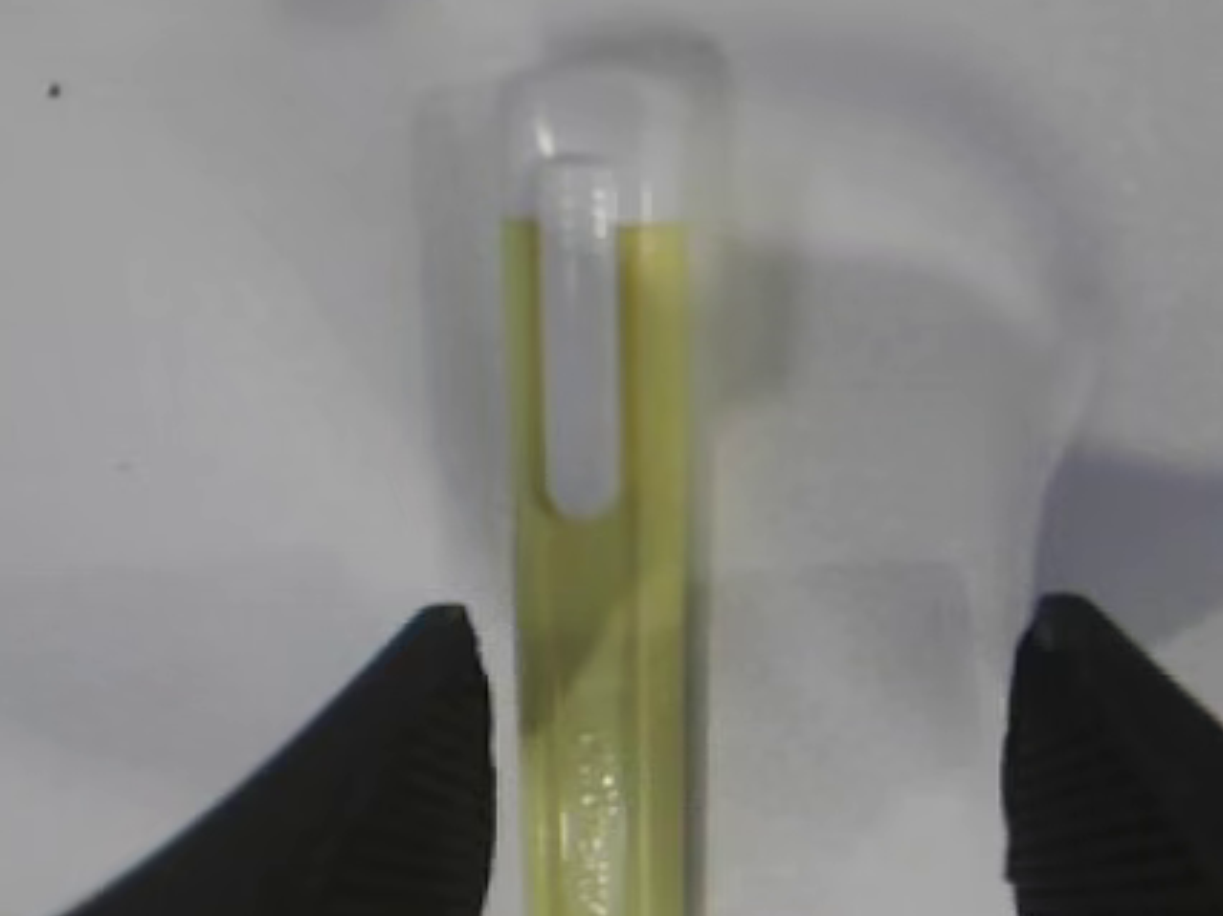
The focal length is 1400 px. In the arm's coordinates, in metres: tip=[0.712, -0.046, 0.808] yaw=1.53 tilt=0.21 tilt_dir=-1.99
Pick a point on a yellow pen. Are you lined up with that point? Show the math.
Yellow pen: pixel (598, 659)
Spot straight below the gripper: (758, 579)
Error right in the image ≈ -0.015 m
Error up in the image ≈ -0.008 m
Image right, in the arm's axes = (cos(yaw), sin(yaw)) = (cos(1.53), sin(1.53)) = (0.041, 0.999)
Image up, in the arm's axes = (-sin(yaw), cos(yaw)) = (-0.999, 0.041)
Move = error right · image right + error up · image up = -0.015 · (0.041, 0.999) + (-0.008) · (-0.999, 0.041) = (0.007, -0.015) m
New position = tip + move = (0.712, -0.046) + (0.007, -0.015) = (0.719, -0.061) m
Distance to move = √(0.007² + (-0.015)²) = 0.017 m
Lined up (within 0.02 m)? 0.017 < 0.02, so yes
